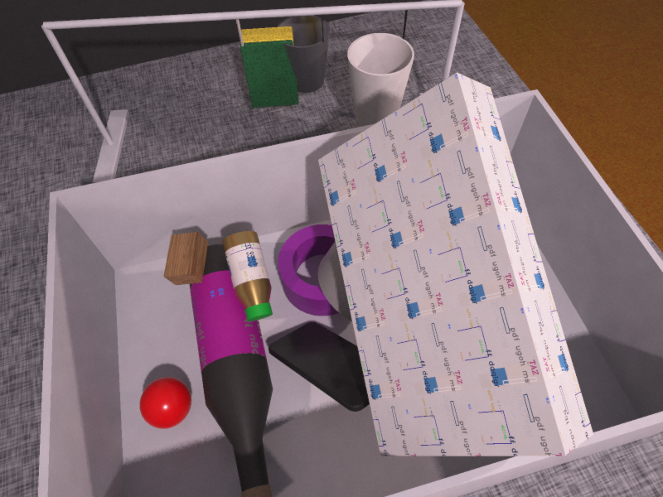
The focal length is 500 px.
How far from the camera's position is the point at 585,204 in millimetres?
585

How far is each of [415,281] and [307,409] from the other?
25.1cm

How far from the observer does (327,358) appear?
575 mm

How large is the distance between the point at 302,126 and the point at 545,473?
2.014ft

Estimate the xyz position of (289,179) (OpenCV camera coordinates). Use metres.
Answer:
(-0.054, -0.089, 0.641)

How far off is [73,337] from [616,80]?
7.012 feet

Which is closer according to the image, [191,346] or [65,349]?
[65,349]

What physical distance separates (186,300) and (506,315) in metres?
0.445

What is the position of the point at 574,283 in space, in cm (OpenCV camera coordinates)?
(31.3, 4.5, 64.3)

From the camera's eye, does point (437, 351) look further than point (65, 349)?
No

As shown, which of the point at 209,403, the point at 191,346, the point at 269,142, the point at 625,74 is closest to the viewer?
the point at 209,403

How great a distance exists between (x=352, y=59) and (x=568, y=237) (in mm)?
372

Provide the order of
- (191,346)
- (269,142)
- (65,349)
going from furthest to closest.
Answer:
(269,142), (191,346), (65,349)

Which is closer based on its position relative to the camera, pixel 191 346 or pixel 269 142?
pixel 191 346

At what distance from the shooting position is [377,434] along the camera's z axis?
464 millimetres

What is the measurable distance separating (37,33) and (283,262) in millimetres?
607

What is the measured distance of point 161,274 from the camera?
0.696 metres

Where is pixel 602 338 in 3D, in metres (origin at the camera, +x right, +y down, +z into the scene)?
(0.332, 0.110, 0.613)

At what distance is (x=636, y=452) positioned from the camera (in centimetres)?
56.4

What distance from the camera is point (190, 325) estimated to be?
2.148 ft

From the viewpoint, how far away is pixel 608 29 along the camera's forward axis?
2134 millimetres

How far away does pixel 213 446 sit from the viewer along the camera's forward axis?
1.883ft

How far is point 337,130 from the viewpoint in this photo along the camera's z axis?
84.1 cm
